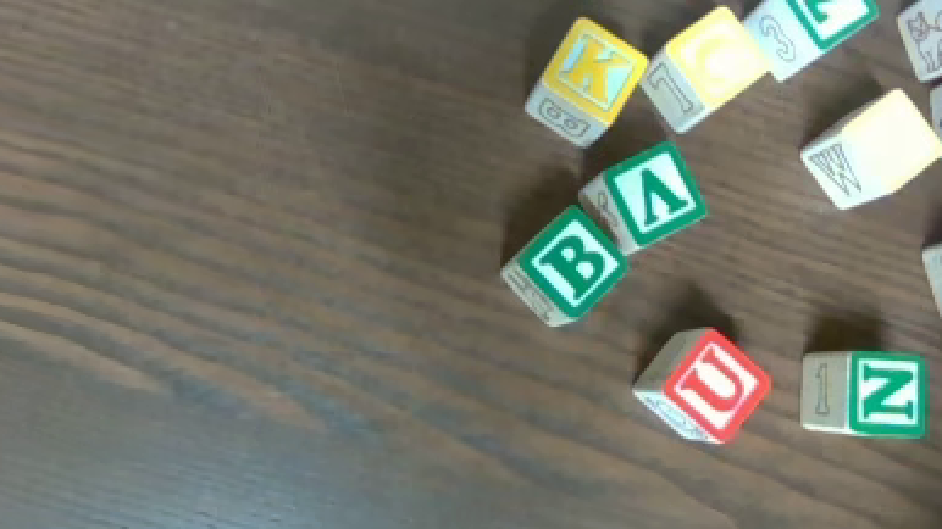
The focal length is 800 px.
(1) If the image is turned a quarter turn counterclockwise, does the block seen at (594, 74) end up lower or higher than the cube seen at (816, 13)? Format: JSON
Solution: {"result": "lower"}
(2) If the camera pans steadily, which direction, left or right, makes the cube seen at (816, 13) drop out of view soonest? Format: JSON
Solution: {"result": "left"}
